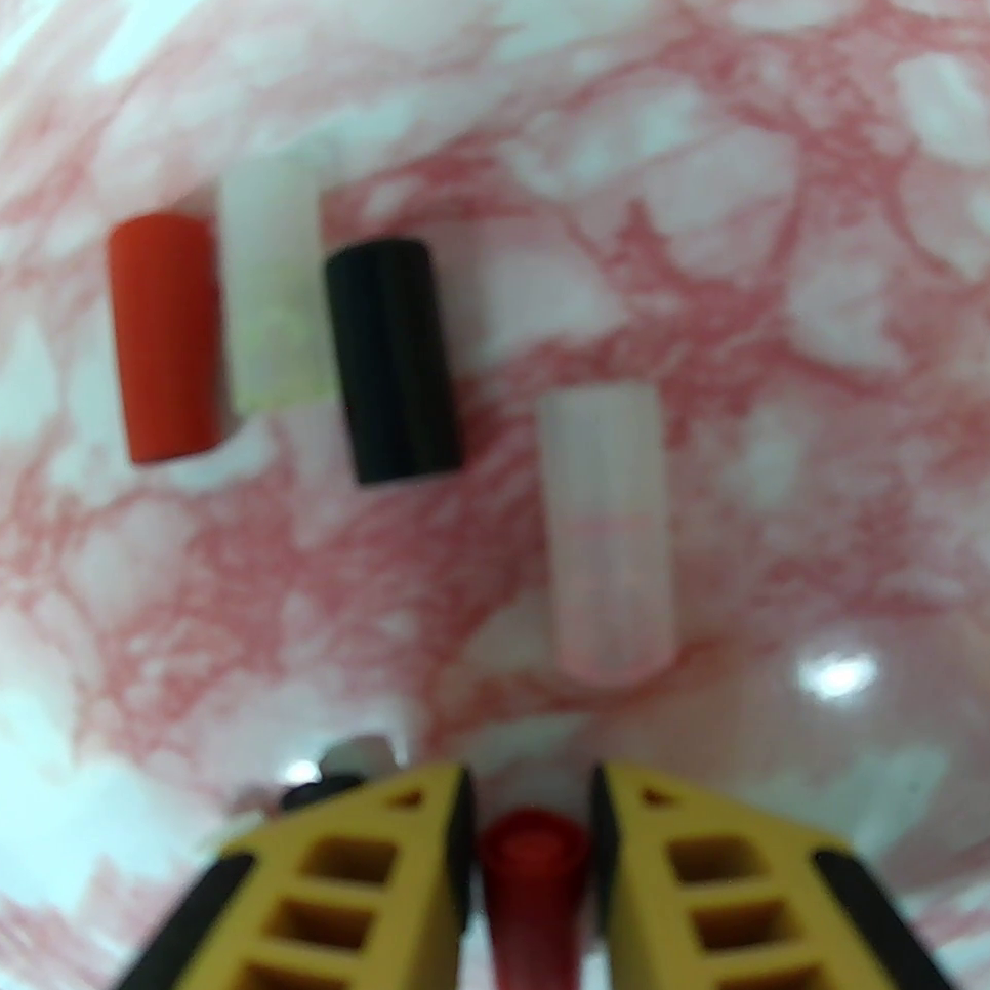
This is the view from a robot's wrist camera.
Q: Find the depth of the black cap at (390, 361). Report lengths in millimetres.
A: Its depth is about 83 millimetres.
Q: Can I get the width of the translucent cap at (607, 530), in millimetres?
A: Maybe 16 millimetres.
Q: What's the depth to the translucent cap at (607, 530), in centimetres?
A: Somewhere near 8.3 centimetres.
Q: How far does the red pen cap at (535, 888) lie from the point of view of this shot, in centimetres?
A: Around 8.3 centimetres.
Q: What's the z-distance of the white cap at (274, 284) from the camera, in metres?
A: Its depth is about 0.089 metres.
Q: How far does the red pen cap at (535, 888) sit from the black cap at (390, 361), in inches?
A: Roughly 3.0 inches.
